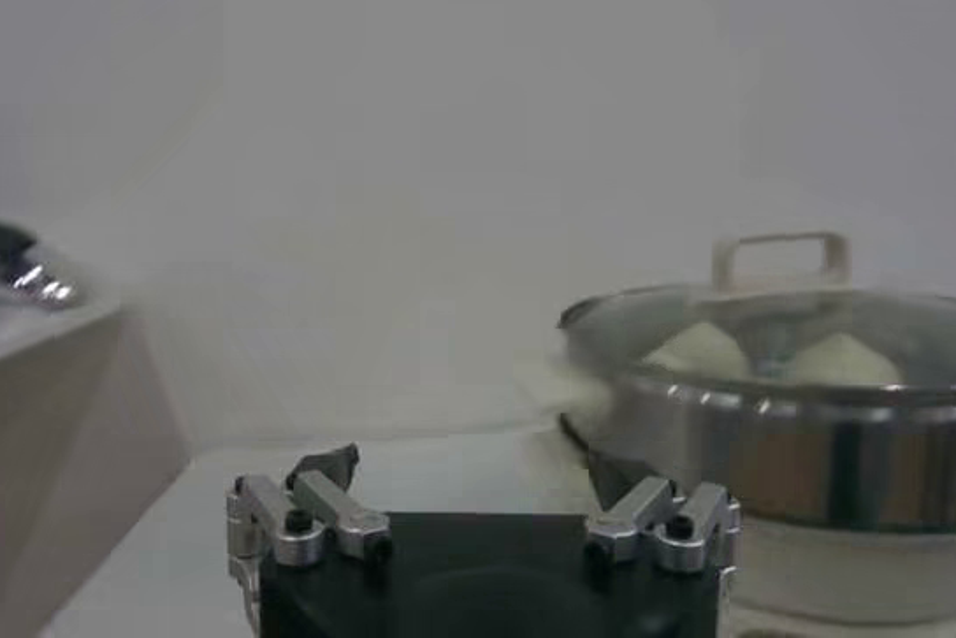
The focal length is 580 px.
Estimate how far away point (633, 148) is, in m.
0.709
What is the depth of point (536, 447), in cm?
41.0
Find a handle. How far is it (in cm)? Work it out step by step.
Location: (726, 246)
Opposite edges: (713, 270), (849, 257)
Size in the image = √((849 − 713)² + (270 − 257)²) = 137 px
Physical size ≈ 18.1 cm
Depth = focal length × physical size ÷ size in the image = 580 × 18.1 ÷ 137 = 76.6 cm
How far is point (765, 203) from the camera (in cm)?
72.9
